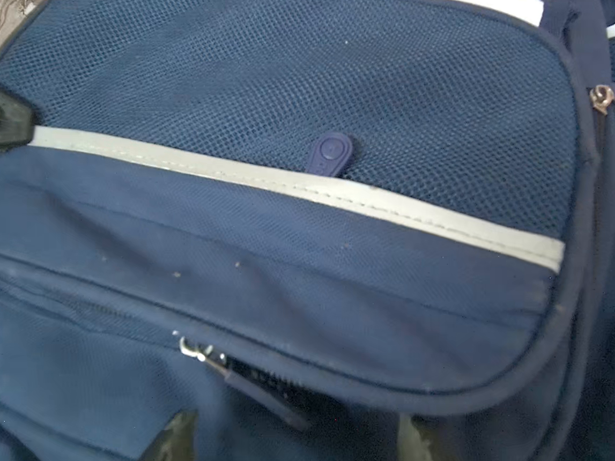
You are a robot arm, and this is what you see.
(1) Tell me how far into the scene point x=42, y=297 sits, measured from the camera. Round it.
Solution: In camera coordinates, point x=42, y=297 has a depth of 13 centimetres.
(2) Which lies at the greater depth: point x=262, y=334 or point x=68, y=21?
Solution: Comparing point x=68, y=21 and point x=262, y=334, the more distant object is point x=68, y=21.
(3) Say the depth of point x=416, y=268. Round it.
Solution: From the viewpoint of this photo, point x=416, y=268 is 11 centimetres away.
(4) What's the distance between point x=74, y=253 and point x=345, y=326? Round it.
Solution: The straight-line distance between point x=74, y=253 and point x=345, y=326 is 9 centimetres.
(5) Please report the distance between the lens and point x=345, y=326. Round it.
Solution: Point x=345, y=326 has a depth from the camera of 10 centimetres.
